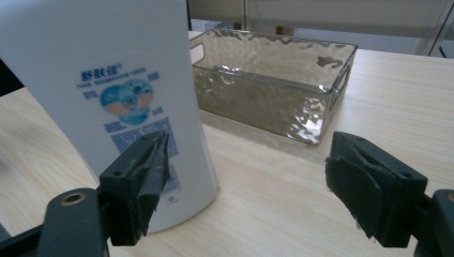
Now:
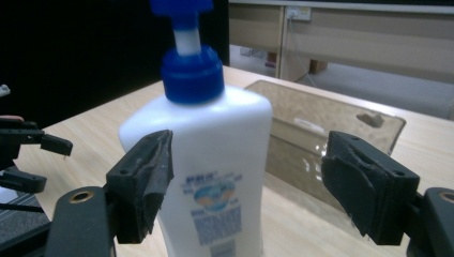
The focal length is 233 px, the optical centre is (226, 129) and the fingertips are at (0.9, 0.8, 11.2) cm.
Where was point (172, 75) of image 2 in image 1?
out of view
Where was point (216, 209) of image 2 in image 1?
[136, 121]
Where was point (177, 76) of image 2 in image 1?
out of view
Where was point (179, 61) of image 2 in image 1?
out of view
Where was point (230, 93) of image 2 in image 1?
out of view
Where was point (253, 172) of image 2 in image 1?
[174, 72]
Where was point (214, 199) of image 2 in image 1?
[129, 106]
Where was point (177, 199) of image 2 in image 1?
[79, 107]
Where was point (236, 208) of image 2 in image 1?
[162, 120]
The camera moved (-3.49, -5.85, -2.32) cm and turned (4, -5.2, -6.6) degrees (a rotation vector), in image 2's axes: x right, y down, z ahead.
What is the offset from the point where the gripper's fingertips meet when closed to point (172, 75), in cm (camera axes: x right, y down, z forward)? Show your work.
Same point in image 1: out of view, so can't triangulate
Estimated depth ≈ 12.9 cm
Right of the camera = (x - centre x) * depth / focal length = (172 - 226) * 12.9 / 233 = -3.0 cm
Down from the camera = (y - centre y) * depth / focal length = (75 - 129) * 12.9 / 233 = -3.0 cm
From the fingertips = (right, down, depth) - fingertips = (-3.0, -3.0, 12.9) - (0.9, 0.8, 11.2) = (-3.9, -3.8, 1.7) cm
Between the fingers? no
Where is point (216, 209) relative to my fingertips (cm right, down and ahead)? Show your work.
Same point in image 1: (136, 121)
Lens distortion: small
Corrected for the turn = (136, 121) rotated by (-4, 5.2, 6.6) degrees = (160, 128)
Parallax in y = 128 - 209 = -81 px
Pixels from centre = 128 - 129 = -1 px
Depth = (focal length * move down - pixels from centre * move ahead) / parallax = (233 * (-5.85) - (-1) * (-2.32)) / (-81) = (-1363.05 - 2.32) / (-81) = -1365.37 / (-81) = 16.9 cm
Right of the camera = (x - centre x) * depth / focal length = (216 - 226) * 16.9 / 233 = -0.7 cm
Down from the camera = (y - centre y) * depth / focal length = (209 - 129) * 16.9 / 233 = 5.8 cm
From the fingertips = (right, down, depth) - fingertips = (-0.7, 5.8, 16.9) - (0.9, 0.8, 11.2) = (-1.6, 5.0, 5.7) cm
Between the fingers? no
